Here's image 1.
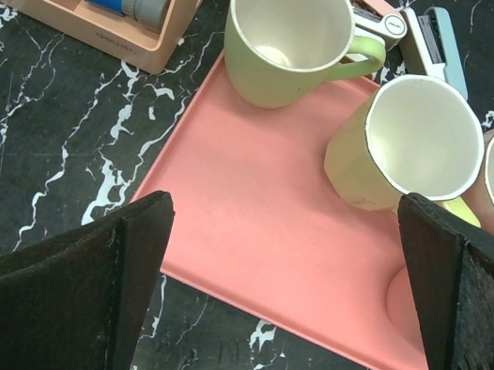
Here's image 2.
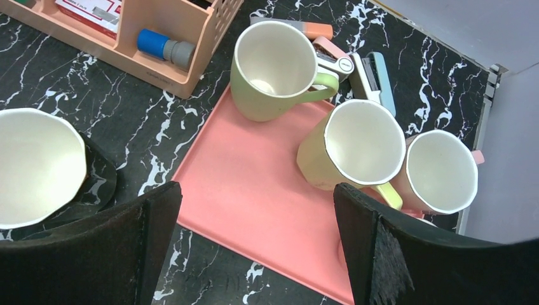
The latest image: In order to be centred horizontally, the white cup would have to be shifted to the right.
